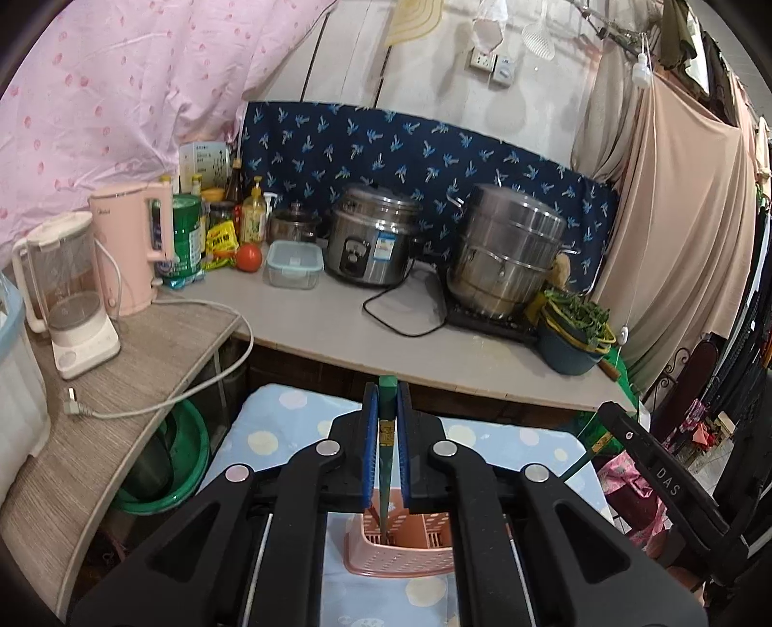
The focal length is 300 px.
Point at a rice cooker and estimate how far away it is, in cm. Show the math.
Pixel: (374, 241)
Edges: (358, 284), (382, 191)
Apparent size = sqrt((382 - 358)^2 + (284 - 191)^2) = 96 px
Actual size: about 25.7 cm
Depth = focal length * actual size / apparent size = 300 * 25.7 / 96 = 80.3 cm
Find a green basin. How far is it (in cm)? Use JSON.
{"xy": [178, 463], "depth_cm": 50.1}
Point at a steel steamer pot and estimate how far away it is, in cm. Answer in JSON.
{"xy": [506, 256], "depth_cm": 66.0}
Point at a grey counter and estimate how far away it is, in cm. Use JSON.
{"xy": [337, 327], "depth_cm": 63.4}
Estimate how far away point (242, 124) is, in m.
0.849
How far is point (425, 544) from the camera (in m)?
0.214
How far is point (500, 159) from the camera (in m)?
0.865
